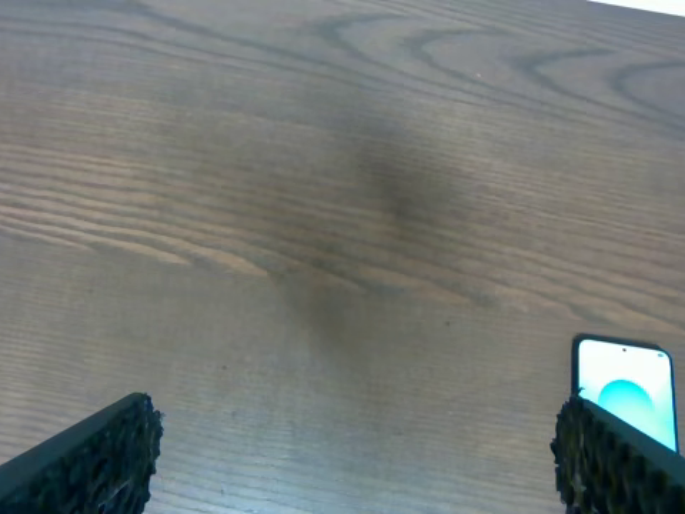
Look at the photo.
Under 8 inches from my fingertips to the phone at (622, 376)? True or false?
false
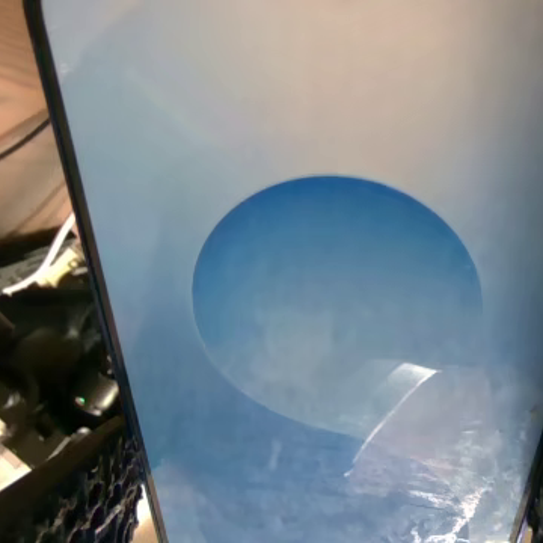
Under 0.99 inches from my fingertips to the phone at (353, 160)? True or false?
false
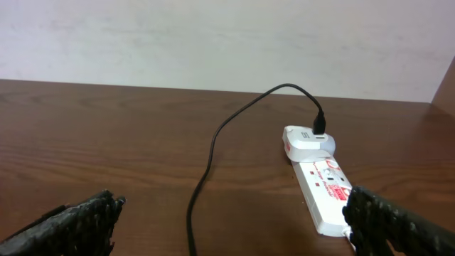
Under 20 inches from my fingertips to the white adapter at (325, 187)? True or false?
true
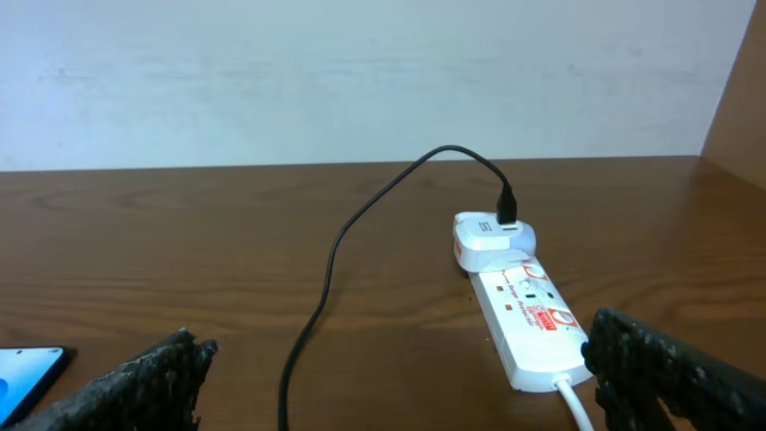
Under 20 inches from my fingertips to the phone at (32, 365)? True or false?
true
